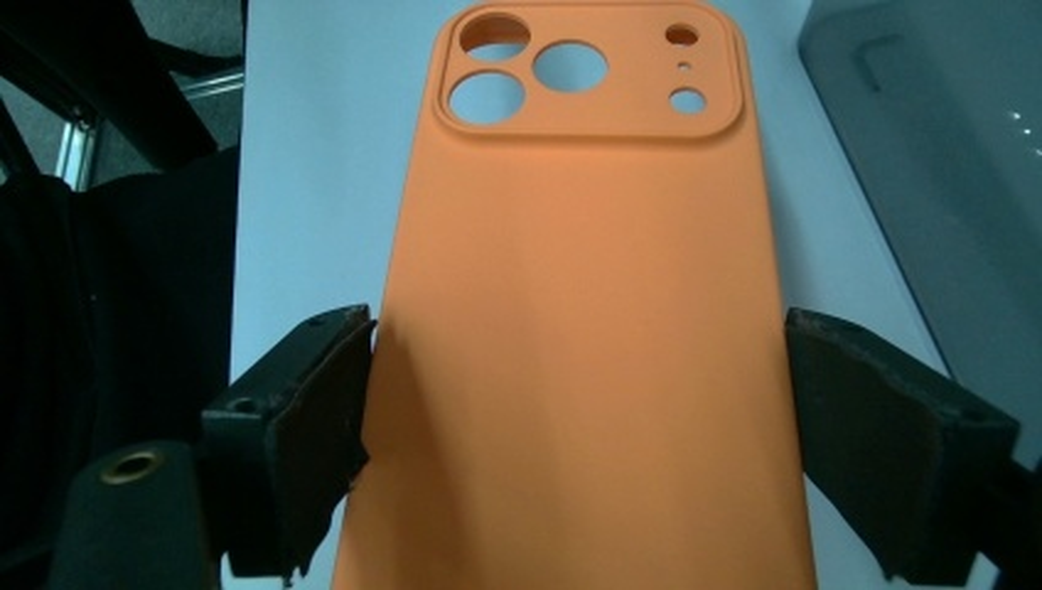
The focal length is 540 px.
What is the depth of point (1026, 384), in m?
0.150
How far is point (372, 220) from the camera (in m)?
0.208
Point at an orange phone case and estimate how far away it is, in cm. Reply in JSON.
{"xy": [581, 428], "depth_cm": 7.8}
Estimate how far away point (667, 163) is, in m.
0.095
